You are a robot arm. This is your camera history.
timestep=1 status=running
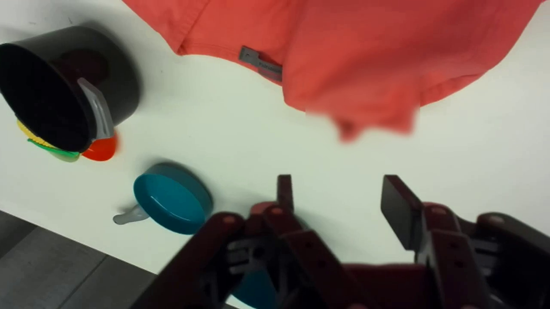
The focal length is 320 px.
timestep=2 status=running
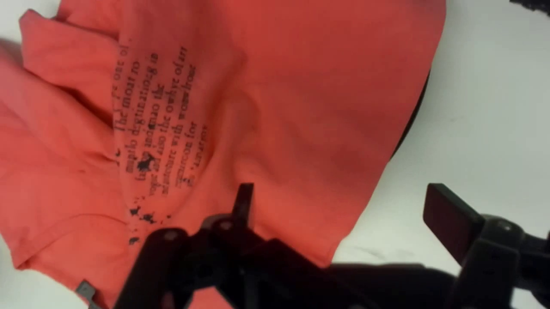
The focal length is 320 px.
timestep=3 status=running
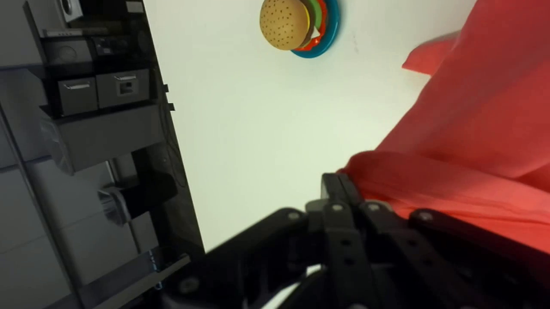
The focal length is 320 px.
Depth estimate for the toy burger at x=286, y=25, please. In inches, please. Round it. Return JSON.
{"value_in": 14}
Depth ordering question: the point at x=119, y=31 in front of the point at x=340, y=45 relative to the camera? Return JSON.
{"value": false}
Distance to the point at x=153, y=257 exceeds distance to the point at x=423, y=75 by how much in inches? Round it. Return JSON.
{"value_in": 91}
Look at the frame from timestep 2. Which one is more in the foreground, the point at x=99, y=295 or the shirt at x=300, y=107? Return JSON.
{"value": "shirt at x=300, y=107"}
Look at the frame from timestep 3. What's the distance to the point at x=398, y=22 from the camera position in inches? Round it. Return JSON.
{"value_in": 13}
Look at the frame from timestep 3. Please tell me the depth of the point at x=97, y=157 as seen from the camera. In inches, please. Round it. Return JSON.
{"value_in": 77}
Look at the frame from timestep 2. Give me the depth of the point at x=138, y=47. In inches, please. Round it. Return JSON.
{"value_in": 9}
